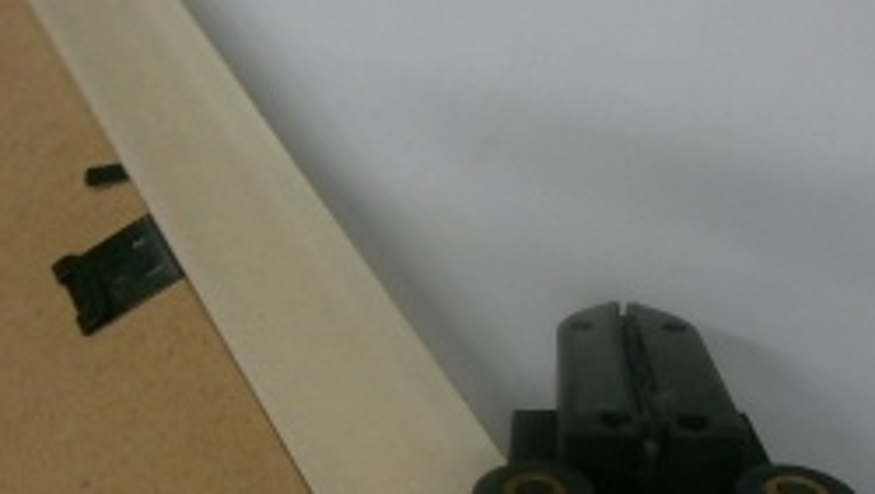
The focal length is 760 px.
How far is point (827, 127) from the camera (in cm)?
13.4
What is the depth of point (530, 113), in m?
0.142
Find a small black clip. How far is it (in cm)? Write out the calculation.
Pixel: (117, 271)
Endpoints: (72, 298), (169, 249)
Apparent span = sqrt((169 - 72)**2 + (298 - 249)**2) = 109 px
Physical span ~ 2.0 cm
Depth = focal length * physical span / apparent span = 760 * 2.0 / 109 = 13.9 cm
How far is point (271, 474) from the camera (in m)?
0.116
